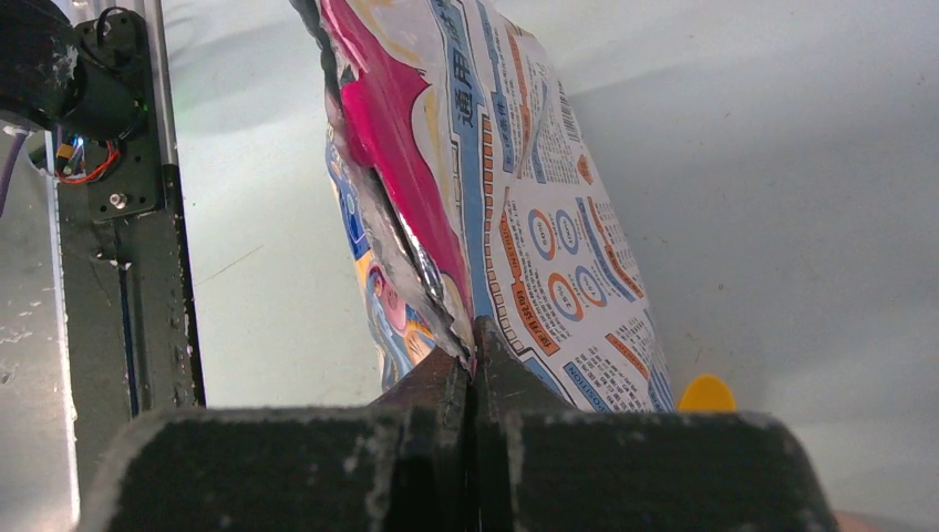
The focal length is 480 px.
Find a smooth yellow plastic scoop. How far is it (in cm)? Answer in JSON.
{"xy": [709, 398], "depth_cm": 36.9}
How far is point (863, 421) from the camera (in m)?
0.363
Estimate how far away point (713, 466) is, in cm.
3.2
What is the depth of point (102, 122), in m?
0.411
